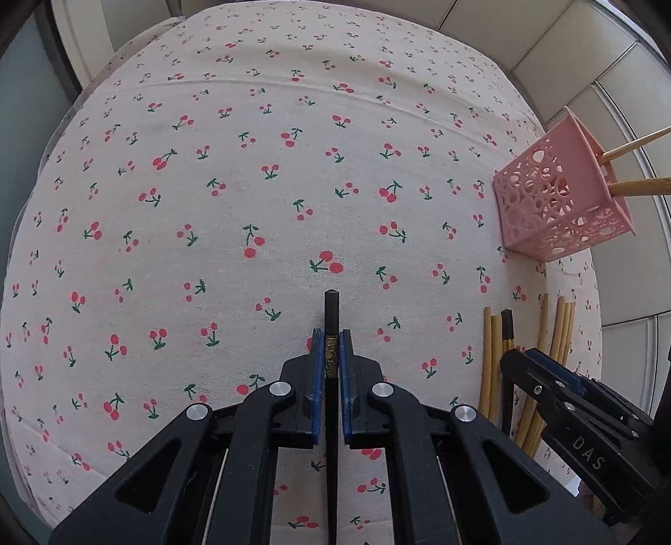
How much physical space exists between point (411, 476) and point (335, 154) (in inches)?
6.77

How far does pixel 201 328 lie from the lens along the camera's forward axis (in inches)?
4.76

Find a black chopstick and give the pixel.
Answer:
(332, 303)

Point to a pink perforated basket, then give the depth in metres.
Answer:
(549,207), 0.131 metres

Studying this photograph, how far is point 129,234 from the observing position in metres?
0.122

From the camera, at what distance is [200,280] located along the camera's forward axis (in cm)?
12.7

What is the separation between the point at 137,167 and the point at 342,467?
0.225 metres

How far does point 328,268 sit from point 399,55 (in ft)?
0.839

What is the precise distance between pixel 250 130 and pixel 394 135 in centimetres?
10.6

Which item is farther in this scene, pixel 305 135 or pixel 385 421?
pixel 305 135

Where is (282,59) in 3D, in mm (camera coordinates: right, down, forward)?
(-47, -193, 179)

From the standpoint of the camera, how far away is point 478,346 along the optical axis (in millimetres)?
153

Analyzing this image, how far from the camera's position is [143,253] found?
122 mm

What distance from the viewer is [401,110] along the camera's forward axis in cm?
19.2

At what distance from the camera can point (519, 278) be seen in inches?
6.93

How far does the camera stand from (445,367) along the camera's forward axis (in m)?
0.145

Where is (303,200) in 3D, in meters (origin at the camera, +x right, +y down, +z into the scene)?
(-0.019, -0.042, 0.150)

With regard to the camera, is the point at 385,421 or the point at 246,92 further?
the point at 246,92

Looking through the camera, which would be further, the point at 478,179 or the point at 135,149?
the point at 478,179

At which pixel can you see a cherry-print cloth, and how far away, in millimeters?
[247,186], 145 millimeters
